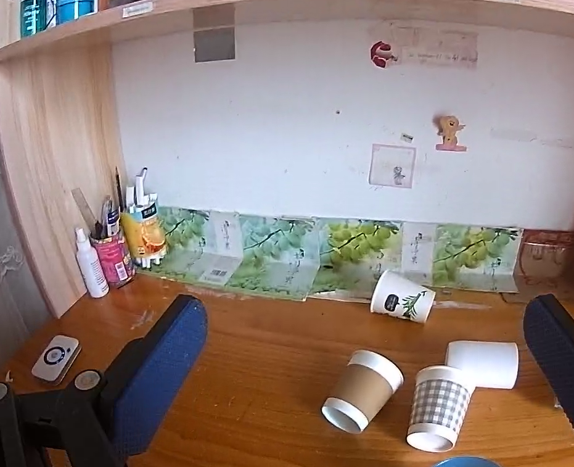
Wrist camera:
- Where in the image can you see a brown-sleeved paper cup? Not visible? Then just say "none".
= column 362, row 390
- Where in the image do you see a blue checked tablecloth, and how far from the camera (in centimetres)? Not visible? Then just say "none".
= none
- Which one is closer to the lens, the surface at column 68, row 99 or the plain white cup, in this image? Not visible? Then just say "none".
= plain white cup
